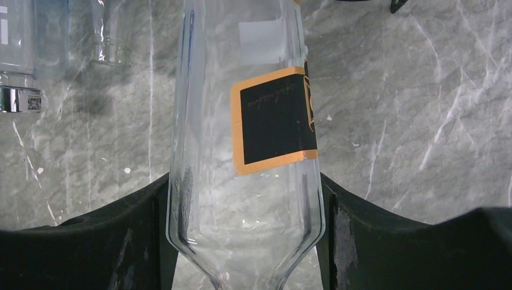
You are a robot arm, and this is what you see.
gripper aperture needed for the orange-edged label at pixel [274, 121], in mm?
34 mm
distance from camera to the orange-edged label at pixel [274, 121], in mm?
108 mm
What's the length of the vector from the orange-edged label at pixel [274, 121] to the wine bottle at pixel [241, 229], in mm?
45 mm
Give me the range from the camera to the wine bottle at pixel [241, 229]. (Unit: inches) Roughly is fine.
4 in
